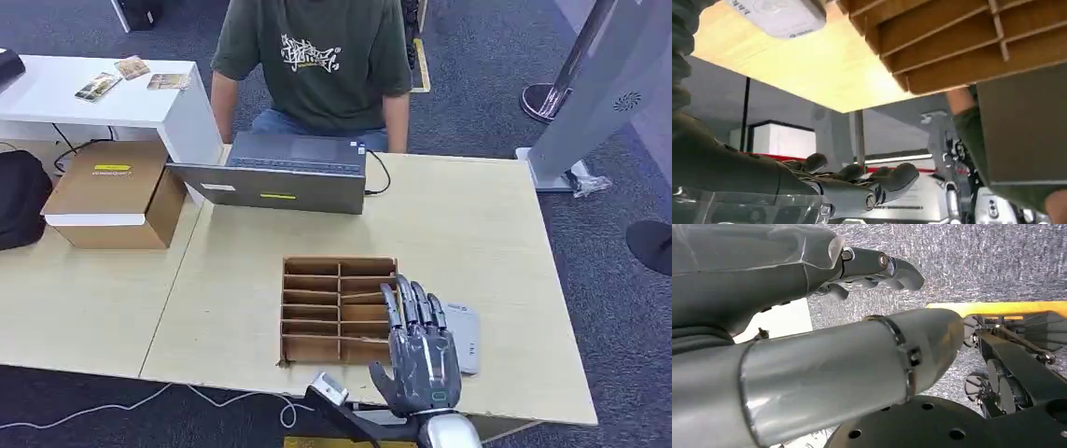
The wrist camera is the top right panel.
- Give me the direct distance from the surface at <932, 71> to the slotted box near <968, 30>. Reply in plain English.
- Straight-line distance, the surface at <932, 71> to the slotted box near <968, 30>: 0.058 metres.
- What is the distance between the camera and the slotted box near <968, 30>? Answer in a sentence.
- The depth of the slotted box near <968, 30> is 0.229 metres.
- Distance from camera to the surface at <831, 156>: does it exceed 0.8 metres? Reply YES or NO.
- YES.
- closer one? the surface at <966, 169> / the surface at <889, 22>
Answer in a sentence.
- Between the surface at <966, 169> and the surface at <889, 22>, the one closer to the camera is the surface at <889, 22>.
